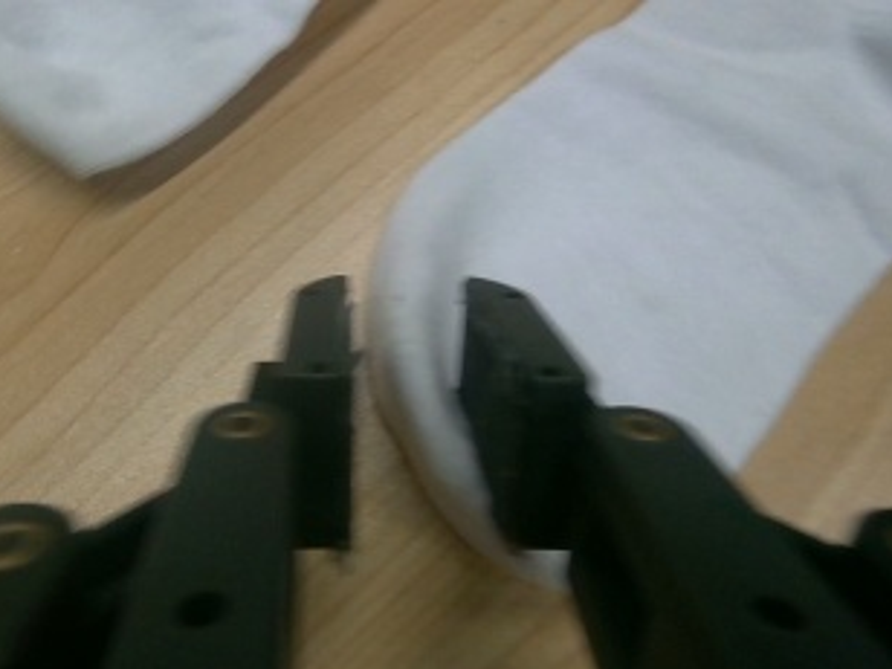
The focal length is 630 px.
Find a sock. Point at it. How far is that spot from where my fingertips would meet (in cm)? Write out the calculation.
Where the fingertips would meet: at (421, 359), depth ≈ 11.2 cm
Sock: at (699, 183), depth ≈ 13.8 cm
Ahead = object depth - fingertip depth = 13.8 - 11.2 = 2.6 cm
Right of the fingertips ≈ 6.4 cm
Down from the fingertips ≈ -3.8 cm
Total distance = sqrt(ahead^2 + right^2 + down^2) = sqrt(2.6^2 + 6.4^2 + (-3.8)^2) = 7.9 cm
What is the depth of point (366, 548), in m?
0.112
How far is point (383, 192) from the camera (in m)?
0.135
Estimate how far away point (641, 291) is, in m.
0.129
